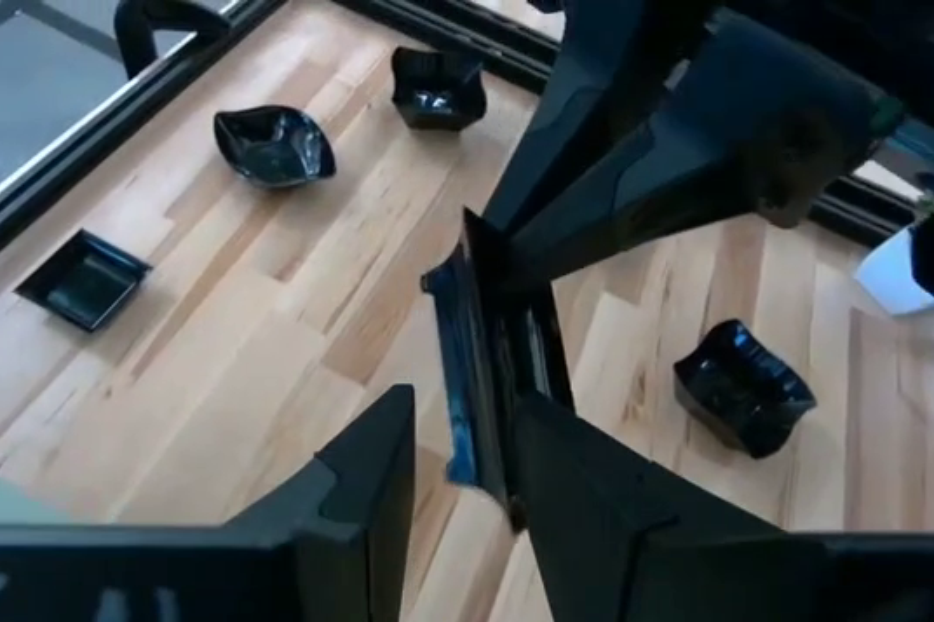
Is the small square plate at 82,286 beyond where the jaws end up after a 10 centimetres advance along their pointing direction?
Yes.
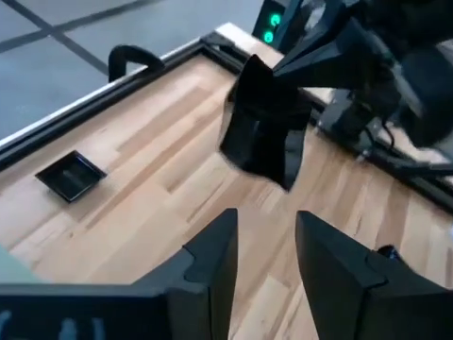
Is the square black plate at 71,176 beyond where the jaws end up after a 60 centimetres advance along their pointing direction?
No.
